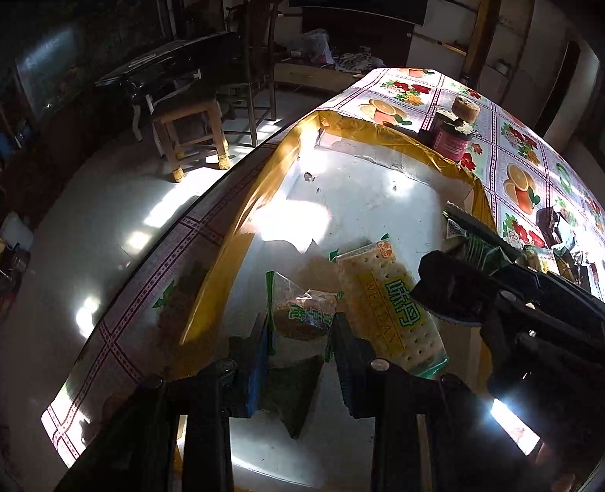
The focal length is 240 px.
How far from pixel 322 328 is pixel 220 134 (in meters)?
1.395

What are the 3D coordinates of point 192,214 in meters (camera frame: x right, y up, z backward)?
(-0.098, 0.029, -0.196)

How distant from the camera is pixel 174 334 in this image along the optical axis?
0.138 m

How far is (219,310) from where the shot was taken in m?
0.129

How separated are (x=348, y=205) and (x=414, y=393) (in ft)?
0.538

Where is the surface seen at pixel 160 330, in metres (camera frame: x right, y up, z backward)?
(-0.100, -0.058, -0.139)

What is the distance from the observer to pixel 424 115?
31.8 cm

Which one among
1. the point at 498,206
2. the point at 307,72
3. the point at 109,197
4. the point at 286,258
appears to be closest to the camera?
the point at 286,258

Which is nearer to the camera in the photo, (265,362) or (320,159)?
(265,362)

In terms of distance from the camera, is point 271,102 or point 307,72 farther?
point 307,72

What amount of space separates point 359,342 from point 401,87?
18.92 inches

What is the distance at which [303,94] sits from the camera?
188.3cm

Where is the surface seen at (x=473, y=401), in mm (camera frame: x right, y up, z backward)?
(54, -48, -48)

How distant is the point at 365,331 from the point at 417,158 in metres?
0.181

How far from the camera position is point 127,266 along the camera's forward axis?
1013mm

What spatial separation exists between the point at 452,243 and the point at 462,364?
0.341ft

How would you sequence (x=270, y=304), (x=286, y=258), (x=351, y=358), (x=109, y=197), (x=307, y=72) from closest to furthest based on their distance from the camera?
(x=351, y=358)
(x=270, y=304)
(x=286, y=258)
(x=109, y=197)
(x=307, y=72)

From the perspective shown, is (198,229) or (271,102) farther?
(271,102)

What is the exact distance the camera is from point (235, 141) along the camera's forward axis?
1.505m

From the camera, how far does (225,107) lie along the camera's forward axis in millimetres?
1638

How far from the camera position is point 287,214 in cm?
19.3

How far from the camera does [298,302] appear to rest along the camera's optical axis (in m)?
0.112

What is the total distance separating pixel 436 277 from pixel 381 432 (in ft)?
0.240
